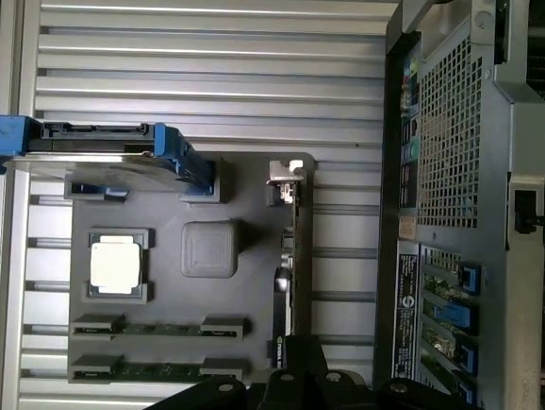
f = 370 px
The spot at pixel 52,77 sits 346 millimeters from the camera.
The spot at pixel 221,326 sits 307 millimeters from the camera.
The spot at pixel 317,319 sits 335 millimeters from the camera.
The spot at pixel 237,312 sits 328 millimeters from the camera.
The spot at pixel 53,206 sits 340 millimeters from the camera.
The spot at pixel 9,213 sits 344 millimeters from the camera.
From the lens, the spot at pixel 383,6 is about 342 millimeters away.
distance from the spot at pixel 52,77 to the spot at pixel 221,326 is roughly 277 millimeters
